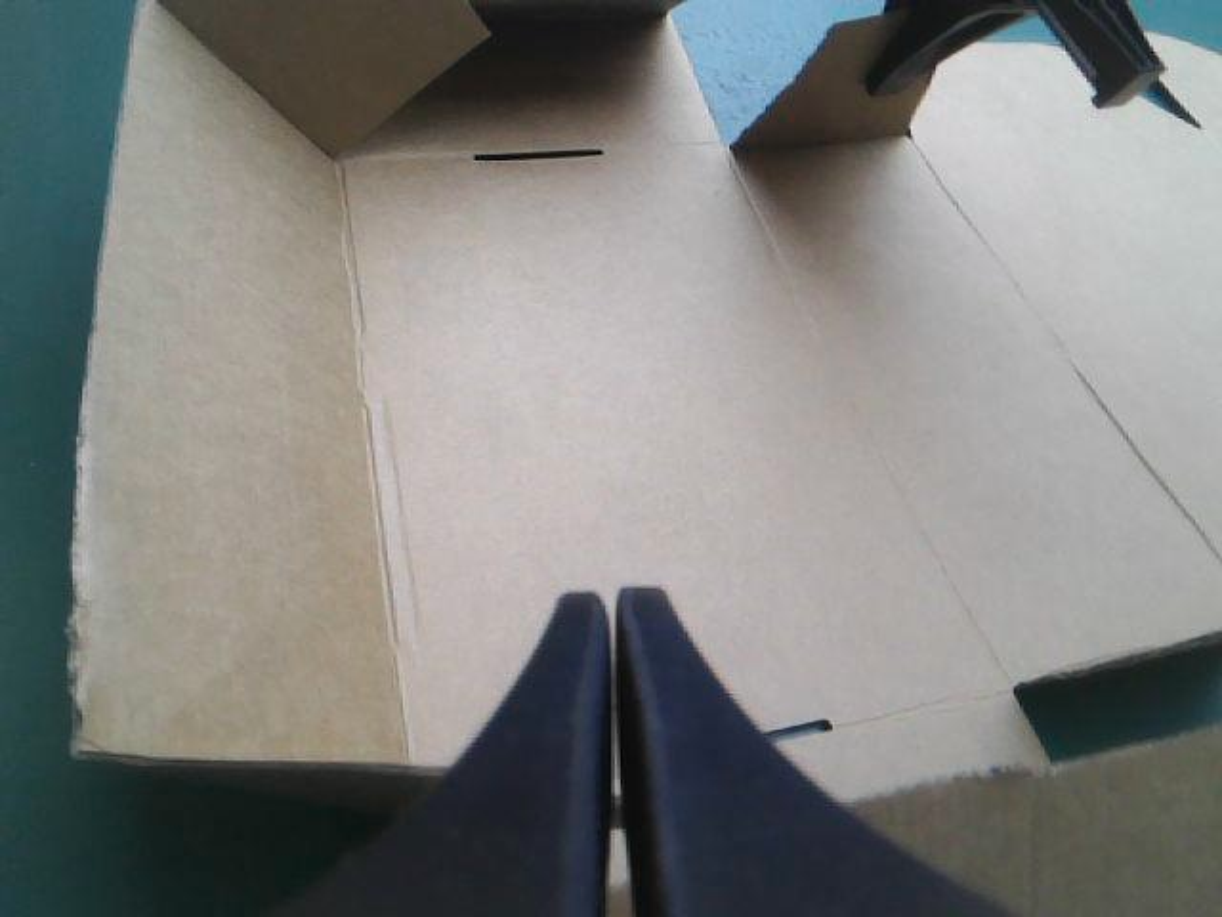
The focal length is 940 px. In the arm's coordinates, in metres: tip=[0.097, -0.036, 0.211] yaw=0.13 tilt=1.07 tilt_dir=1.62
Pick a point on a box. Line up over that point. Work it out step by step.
Box: at (863, 386)
Going straight down, the gripper lands: below the picture
Offset right in the picture ~ 0.125 m
Offset up in the picture ~ 0.191 m
Picture right, in the arm's axes = (cos(yaw), sin(yaw)) = (cos(0.13), sin(0.13)) = (0.992, 0.130)
Picture up, in the arm's axes = (-sin(yaw), cos(yaw)) = (-0.130, 0.992)
Move = offset right * picture right + offset up * picture up = 0.125 * (0.992, 0.130) + 0.191 * (-0.130, 0.992) = (0.099, 0.206) m
Target = tip + move = (0.097, -0.036) + (0.099, 0.206) = (0.196, 0.170) m
Distance to move = sqrt(0.099**2 + 0.206**2) = 0.229 m
Lined up before the move (within 0.02 m)? 0.229 >= 0.02, so no
